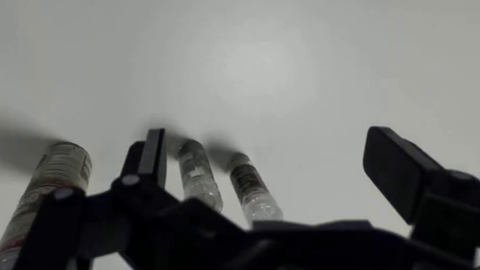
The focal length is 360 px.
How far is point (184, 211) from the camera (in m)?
0.093
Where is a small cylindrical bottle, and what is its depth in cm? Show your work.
Location: (198, 183)
Edge pixels: (182, 182), (212, 173)
Size in pixels = √((212 - 182)² + (182 - 173)²) = 31 px
Actual size ≈ 3.9 cm
Depth = focal length × actual size / size in pixels = 360 × 3.9 / 31 = 45.3 cm
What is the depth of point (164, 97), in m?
0.520
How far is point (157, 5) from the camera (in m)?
0.473
